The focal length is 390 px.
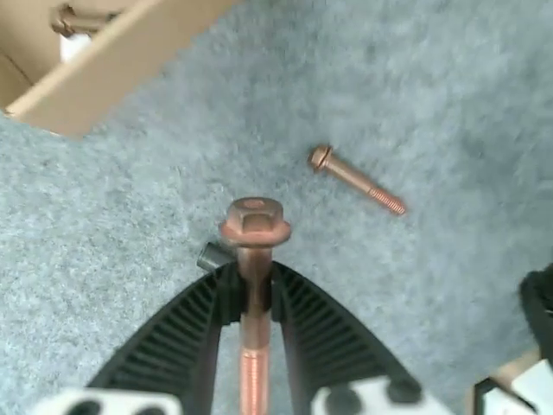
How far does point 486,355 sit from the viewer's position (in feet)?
0.913

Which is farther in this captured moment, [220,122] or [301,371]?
[220,122]

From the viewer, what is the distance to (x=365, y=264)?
0.273 meters

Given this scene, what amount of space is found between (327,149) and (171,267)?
133 millimetres

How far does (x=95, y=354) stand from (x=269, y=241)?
21.8 centimetres

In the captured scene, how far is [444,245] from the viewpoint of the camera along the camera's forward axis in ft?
0.899

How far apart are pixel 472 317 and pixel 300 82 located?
0.669 ft

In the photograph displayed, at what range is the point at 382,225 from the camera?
0.272 m

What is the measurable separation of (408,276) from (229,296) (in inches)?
7.64

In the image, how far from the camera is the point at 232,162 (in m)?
0.267

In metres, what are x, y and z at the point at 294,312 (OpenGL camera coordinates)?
(0.005, -0.028, -0.104)

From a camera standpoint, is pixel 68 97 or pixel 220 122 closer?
pixel 68 97

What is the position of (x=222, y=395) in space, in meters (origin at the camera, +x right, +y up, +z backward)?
(-0.037, -0.131, -0.273)

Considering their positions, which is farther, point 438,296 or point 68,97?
point 438,296

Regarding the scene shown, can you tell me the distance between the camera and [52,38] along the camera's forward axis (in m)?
0.258

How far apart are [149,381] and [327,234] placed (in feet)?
0.663

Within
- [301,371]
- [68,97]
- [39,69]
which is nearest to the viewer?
[301,371]

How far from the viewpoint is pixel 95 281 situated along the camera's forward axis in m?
0.267

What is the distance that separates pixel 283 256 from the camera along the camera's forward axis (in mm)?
271

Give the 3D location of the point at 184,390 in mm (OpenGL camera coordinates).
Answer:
(-18, -36, -78)

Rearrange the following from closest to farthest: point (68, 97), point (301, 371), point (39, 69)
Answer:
1. point (301, 371)
2. point (68, 97)
3. point (39, 69)

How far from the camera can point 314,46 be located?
0.867ft

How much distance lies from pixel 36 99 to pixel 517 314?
32.9 cm
